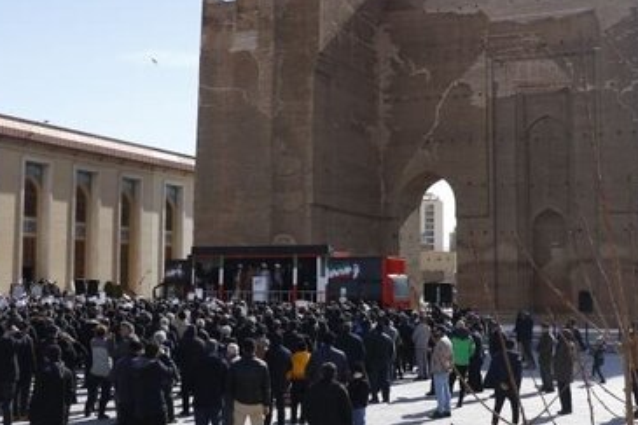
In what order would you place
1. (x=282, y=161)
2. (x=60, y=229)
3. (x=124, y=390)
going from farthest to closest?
(x=60, y=229), (x=282, y=161), (x=124, y=390)

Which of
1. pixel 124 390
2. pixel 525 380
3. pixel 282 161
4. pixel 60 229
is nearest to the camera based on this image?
pixel 124 390

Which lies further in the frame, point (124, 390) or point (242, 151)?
point (242, 151)

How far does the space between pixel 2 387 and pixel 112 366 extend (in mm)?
1572

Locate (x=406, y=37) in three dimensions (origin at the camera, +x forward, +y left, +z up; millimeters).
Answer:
(41462, -3836, 7667)

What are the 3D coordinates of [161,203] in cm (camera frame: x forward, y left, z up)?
(5033, 834, 47)

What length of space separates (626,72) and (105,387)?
29.1 meters

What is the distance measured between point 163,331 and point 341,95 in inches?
1027

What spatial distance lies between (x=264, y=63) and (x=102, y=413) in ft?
83.6

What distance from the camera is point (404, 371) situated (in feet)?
64.7

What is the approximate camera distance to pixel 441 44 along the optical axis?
133 feet

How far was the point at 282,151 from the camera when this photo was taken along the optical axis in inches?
1444

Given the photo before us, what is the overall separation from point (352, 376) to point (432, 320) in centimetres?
768

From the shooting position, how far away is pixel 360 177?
3982 cm

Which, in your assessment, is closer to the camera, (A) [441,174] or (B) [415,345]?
(B) [415,345]

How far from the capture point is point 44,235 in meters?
43.2

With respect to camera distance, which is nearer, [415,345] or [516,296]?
[415,345]

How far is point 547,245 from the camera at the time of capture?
38019 millimetres

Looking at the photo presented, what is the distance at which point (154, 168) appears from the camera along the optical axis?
4988cm

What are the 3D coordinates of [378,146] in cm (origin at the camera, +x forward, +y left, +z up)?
(4136, -260, 290)

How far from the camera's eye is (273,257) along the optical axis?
32.2m

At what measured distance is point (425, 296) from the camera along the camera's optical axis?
45417 mm

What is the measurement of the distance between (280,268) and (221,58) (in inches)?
423
